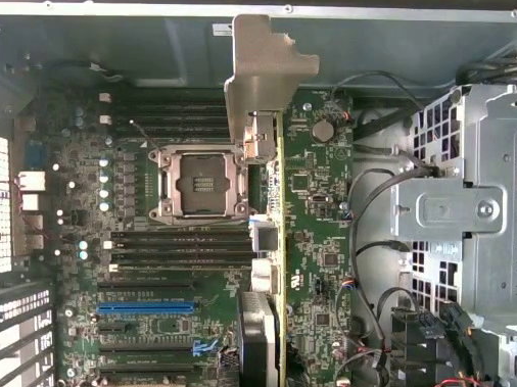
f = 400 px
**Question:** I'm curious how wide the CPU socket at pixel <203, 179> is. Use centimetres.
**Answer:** About 8.2 cm

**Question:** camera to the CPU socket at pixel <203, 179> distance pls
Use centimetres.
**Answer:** About 37.9 cm

